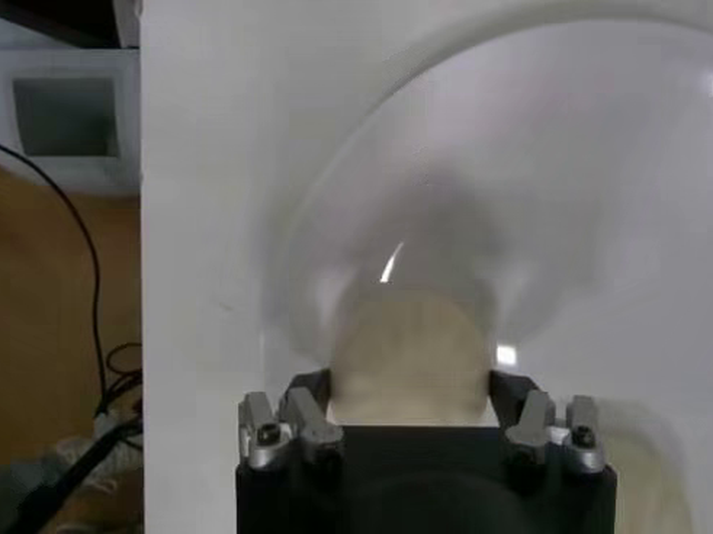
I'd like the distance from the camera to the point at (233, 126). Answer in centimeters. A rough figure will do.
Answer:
25
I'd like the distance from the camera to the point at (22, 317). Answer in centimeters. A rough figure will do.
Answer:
106
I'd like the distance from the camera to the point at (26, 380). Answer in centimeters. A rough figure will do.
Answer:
107
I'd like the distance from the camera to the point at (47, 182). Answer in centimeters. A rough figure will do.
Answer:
84
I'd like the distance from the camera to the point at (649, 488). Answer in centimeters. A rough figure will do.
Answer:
23
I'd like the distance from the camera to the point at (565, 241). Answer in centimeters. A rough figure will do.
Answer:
23
